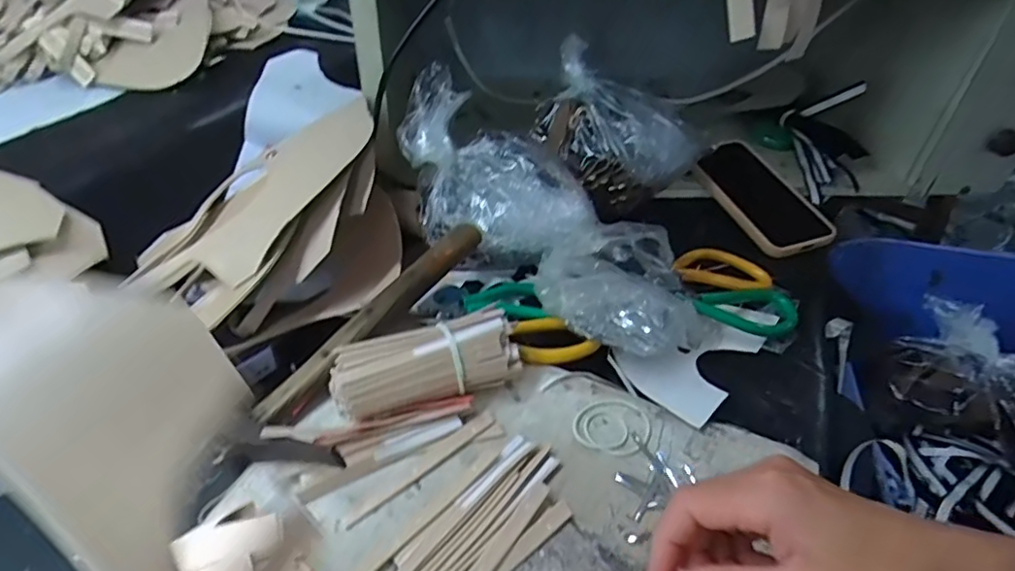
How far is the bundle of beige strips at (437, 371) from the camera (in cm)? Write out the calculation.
Edge pixels: (329, 391), (514, 344)
Physical size: about 12.3 cm
Size in the image = sqrt((514 - 329)^2 + (391 - 344)^2) = 191 px
Focal length: about 600 px
Depth = focal length * physical size / size in the image = 600 * 12.3 / 191 = 38.6 cm
